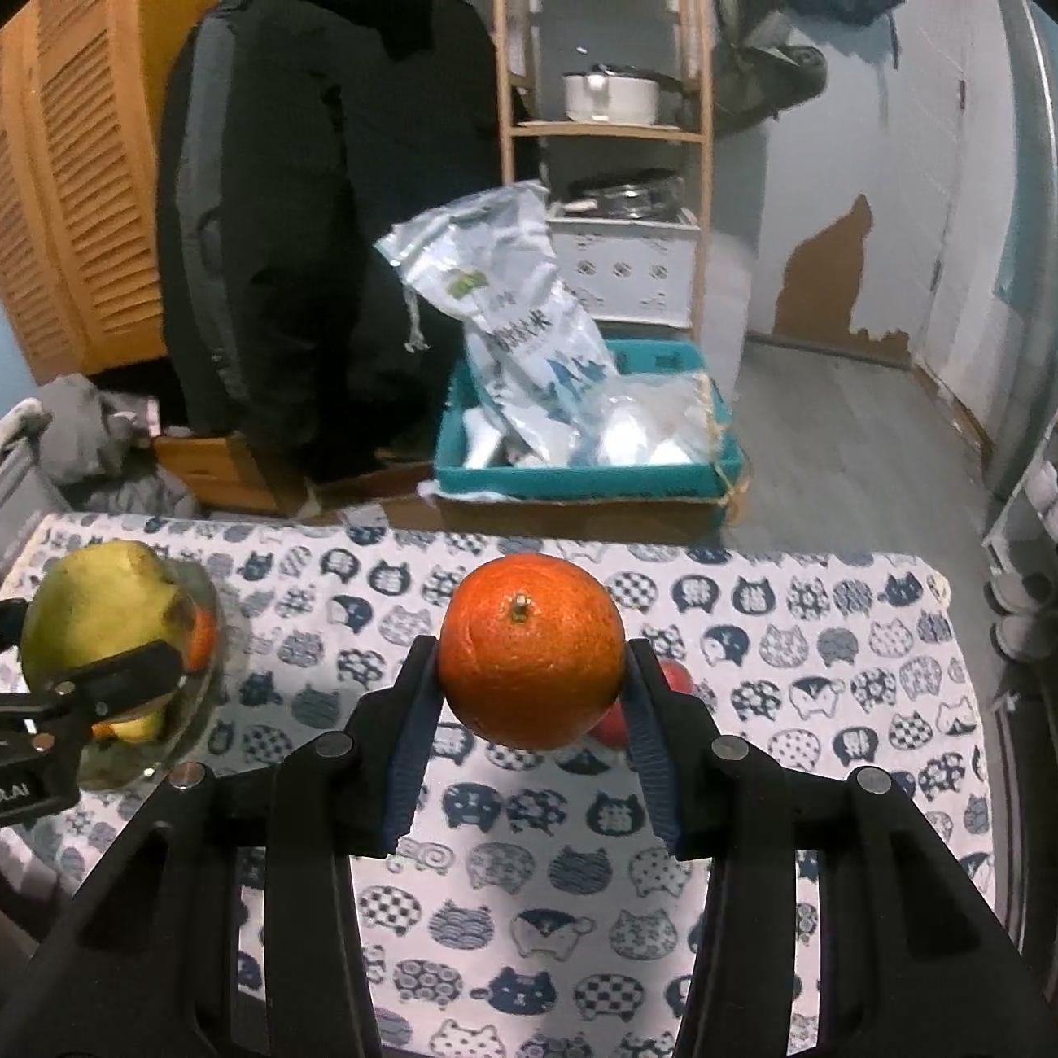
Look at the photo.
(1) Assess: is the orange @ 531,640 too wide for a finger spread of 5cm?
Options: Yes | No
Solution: No
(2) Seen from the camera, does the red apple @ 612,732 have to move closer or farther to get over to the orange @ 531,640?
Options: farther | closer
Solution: closer
